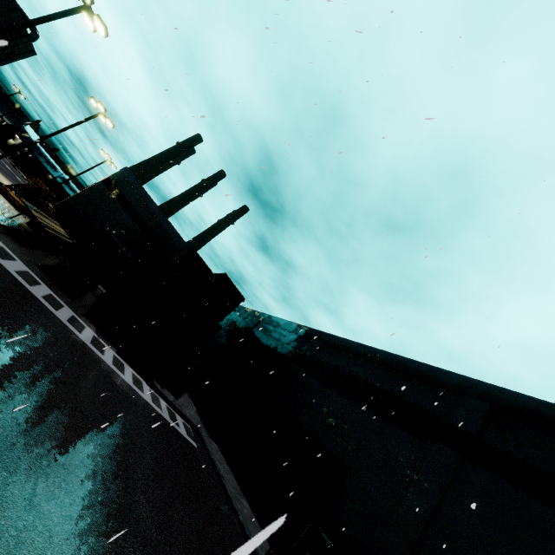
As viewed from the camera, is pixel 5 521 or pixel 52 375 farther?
pixel 52 375

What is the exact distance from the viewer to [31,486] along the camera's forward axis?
4473mm

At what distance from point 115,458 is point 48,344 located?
4427mm

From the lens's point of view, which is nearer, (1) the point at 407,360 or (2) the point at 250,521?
(2) the point at 250,521

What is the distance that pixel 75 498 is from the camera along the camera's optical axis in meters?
5.05

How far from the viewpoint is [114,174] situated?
33.1 m

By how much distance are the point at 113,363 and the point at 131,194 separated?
89.2ft

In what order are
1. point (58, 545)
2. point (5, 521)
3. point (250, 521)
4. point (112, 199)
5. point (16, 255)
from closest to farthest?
point (5, 521) → point (58, 545) → point (250, 521) → point (16, 255) → point (112, 199)

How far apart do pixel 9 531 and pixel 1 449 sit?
1.38 m

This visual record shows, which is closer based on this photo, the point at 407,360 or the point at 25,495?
the point at 25,495

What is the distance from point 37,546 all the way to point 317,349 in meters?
18.2

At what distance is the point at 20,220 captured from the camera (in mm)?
19516

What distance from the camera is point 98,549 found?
464 cm

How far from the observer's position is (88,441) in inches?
265

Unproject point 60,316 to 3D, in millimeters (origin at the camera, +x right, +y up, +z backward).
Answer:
(-9406, -1708, -12016)

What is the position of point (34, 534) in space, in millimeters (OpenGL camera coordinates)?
(-3434, -3630, -3918)

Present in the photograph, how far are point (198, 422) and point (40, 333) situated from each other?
12764 mm

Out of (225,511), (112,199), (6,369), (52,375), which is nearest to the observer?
(6,369)

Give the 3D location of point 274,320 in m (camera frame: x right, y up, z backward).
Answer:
(-0.31, -4.43, -28.62)

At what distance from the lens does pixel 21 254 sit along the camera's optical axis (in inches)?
564

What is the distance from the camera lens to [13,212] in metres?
19.5

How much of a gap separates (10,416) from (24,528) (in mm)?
2204

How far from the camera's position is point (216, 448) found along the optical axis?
1725 centimetres
